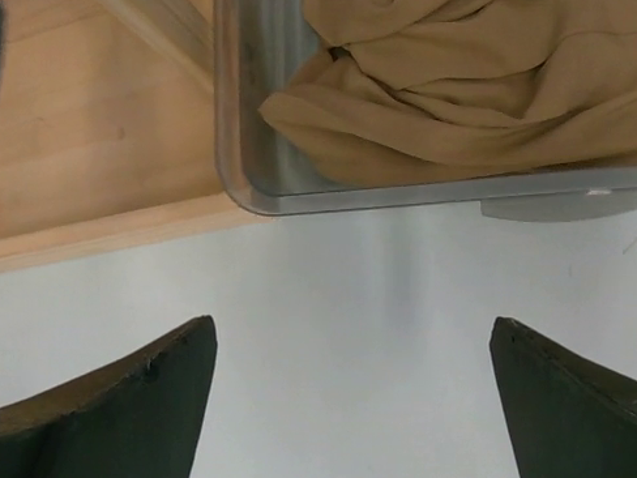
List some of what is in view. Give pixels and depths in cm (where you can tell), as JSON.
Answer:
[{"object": "crumpled tan garment", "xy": [495, 69], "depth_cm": 31.5}, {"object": "clear plastic bin", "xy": [236, 122]}]

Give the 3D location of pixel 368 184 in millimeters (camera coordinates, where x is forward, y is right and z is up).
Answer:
(337, 34, 35)

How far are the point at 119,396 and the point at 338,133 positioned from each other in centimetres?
27.4

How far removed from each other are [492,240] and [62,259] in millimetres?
366

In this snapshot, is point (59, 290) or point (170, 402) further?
point (59, 290)

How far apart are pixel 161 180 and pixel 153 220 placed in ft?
0.227

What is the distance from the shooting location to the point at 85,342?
45.5cm

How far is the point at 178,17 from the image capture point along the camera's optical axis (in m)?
0.341

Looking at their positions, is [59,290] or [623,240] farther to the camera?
[59,290]

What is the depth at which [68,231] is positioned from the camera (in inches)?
16.20

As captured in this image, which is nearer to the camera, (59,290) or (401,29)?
(401,29)

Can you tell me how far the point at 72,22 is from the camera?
499mm

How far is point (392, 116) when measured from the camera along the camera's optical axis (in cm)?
32.5

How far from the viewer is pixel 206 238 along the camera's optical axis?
43.3 cm

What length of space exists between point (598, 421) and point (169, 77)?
1.481 feet

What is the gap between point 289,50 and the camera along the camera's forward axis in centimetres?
41.3

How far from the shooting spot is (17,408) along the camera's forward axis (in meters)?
0.081

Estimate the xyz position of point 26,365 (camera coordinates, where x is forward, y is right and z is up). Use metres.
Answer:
(0.471, -0.262, -0.114)
